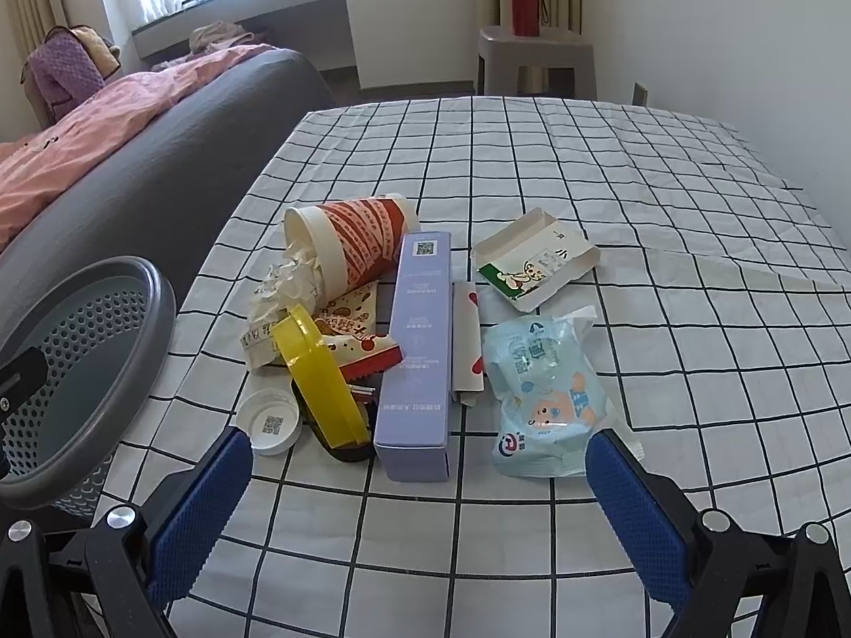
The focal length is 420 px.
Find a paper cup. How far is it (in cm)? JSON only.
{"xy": [353, 238], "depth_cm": 25.7}
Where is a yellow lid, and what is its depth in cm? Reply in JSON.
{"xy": [326, 394], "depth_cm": 17.2}
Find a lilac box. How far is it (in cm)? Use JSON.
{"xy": [413, 404], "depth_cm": 18.5}
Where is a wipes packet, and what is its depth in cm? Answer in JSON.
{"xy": [545, 385], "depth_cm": 20.3}
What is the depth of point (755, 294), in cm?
25.9
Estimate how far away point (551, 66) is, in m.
0.868
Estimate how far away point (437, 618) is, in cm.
15.0
